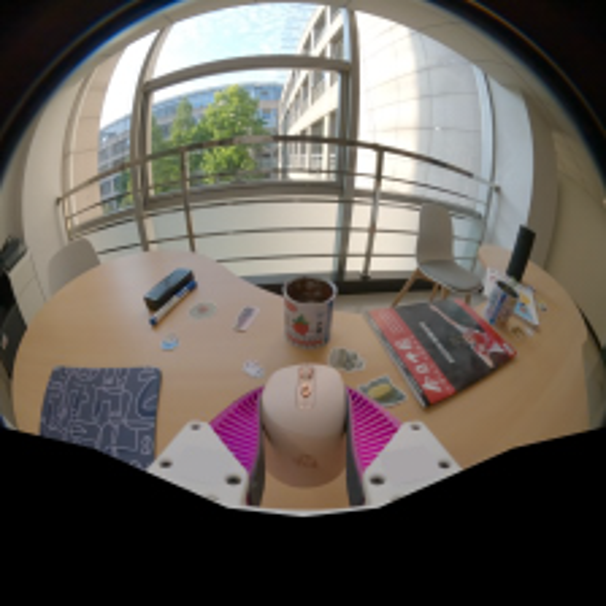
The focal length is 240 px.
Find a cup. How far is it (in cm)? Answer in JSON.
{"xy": [298, 304], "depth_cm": 31.1}
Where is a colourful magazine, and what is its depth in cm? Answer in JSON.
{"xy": [442, 347], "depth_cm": 34.5}
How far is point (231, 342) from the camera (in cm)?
35.6
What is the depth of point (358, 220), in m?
1.668
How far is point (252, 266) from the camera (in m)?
1.776
